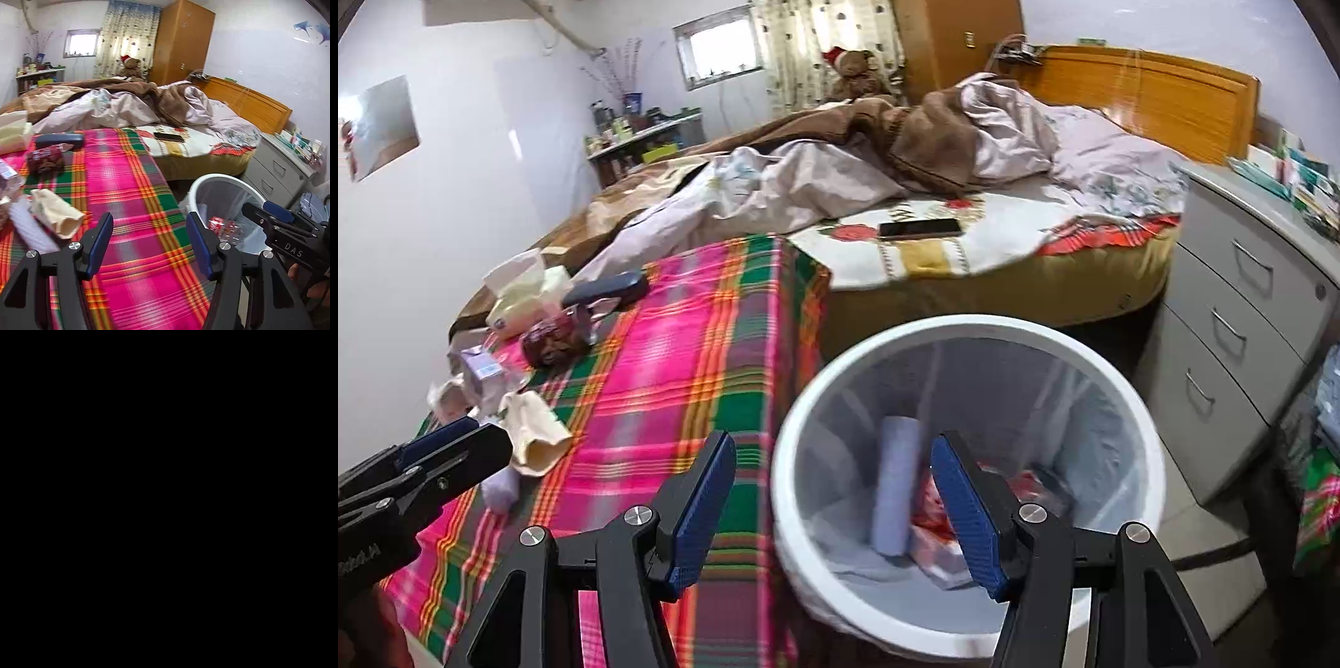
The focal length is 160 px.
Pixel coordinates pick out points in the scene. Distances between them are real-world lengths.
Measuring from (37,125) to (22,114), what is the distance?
0.632ft

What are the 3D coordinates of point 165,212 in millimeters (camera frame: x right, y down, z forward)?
(3, 82, 266)

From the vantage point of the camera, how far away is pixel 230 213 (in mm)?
416

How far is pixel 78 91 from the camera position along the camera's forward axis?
105.9 centimetres

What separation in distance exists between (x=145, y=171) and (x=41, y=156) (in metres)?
0.23

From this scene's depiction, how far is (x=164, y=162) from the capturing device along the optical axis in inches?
27.17

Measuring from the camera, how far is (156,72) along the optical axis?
6.631 ft

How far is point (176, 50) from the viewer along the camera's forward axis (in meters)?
1.60

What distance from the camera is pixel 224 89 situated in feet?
4.79

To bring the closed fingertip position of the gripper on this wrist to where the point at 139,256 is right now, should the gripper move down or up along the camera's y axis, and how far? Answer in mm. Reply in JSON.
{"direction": "down", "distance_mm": 82}

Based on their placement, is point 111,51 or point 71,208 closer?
point 71,208

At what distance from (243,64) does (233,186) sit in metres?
1.55

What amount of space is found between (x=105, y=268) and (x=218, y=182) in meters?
0.33

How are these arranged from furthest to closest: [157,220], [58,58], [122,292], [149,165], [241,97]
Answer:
[58,58] → [241,97] → [149,165] → [157,220] → [122,292]

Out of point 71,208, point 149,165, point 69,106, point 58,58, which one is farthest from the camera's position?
point 58,58

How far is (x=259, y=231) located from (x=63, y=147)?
1.772 feet

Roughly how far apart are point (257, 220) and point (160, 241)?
0.14 m

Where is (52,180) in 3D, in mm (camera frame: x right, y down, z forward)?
(-220, 28, 251)

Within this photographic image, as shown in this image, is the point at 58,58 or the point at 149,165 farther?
the point at 58,58

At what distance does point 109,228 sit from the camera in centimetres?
9.6

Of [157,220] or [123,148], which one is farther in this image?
[123,148]

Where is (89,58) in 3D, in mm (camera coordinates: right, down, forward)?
(-1133, -1737, 1859)

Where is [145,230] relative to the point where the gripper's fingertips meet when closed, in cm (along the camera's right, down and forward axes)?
(-1.5, 5.7, 9.9)

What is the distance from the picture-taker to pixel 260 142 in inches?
31.64

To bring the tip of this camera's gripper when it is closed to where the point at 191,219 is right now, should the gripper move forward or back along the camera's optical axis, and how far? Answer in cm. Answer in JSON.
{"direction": "back", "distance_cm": 2.3}

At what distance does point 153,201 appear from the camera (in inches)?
11.01

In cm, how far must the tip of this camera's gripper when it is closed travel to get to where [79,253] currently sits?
7.1
